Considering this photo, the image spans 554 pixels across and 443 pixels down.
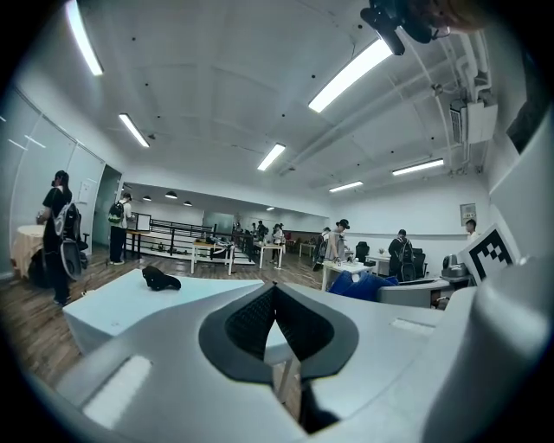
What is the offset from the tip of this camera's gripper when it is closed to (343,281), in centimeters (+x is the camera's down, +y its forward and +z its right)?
(4.7, 7.3, 10.0)

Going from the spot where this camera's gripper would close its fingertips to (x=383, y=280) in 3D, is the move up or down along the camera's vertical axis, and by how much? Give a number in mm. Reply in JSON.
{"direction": "down", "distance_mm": 42}

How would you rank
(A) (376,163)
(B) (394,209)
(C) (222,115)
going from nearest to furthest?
(C) (222,115) → (A) (376,163) → (B) (394,209)

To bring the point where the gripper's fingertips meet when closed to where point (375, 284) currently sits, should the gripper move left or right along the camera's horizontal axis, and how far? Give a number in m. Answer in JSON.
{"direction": "right", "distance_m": 0.142}

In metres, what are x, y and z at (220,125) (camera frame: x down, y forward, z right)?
(-2.331, 2.717, -1.373)

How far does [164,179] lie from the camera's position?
3200 millimetres

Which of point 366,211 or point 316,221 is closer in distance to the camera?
point 366,211

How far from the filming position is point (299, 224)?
6.397 metres

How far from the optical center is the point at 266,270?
12.559ft

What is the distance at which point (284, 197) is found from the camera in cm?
489.8

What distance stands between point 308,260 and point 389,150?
533.0 cm

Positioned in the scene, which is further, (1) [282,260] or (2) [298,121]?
(1) [282,260]

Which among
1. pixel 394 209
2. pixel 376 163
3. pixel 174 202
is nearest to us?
pixel 376 163

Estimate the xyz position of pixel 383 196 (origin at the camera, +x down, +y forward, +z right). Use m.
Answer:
(-0.787, 3.847, 3.837)

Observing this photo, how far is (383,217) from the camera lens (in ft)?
12.524

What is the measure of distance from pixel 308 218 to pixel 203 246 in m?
5.004

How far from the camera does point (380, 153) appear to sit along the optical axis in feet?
8.459

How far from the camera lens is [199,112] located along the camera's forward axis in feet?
7.387

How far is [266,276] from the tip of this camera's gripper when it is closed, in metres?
3.538

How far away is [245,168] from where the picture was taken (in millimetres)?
4305

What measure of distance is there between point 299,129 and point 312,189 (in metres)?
3.146

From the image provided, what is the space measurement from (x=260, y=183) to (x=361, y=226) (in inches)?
162.45

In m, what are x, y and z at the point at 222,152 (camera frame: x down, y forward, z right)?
(-2.148, 3.800, -1.695)

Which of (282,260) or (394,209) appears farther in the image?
(282,260)

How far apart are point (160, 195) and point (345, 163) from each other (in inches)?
281.15

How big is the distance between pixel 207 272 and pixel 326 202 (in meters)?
5.413

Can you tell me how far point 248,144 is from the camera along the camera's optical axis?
11.212 ft
